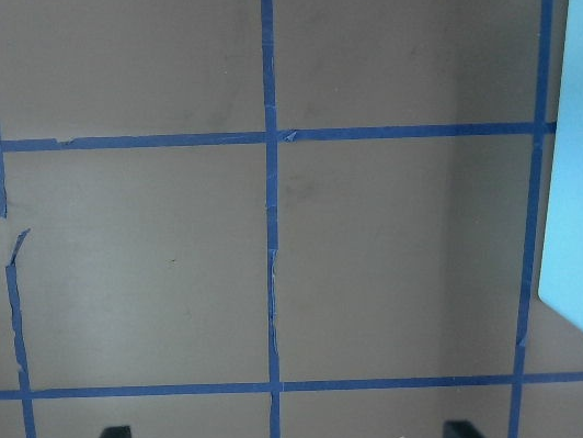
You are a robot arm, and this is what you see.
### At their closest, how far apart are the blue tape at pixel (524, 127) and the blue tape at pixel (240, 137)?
Around 1.2 cm

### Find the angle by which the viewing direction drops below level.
Around 80 deg

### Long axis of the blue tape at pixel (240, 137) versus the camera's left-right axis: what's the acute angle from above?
Around 1 deg

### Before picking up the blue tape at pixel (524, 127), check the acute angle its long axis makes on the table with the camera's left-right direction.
Around 1 deg

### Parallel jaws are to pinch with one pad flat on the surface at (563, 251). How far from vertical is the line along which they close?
Around 87 deg

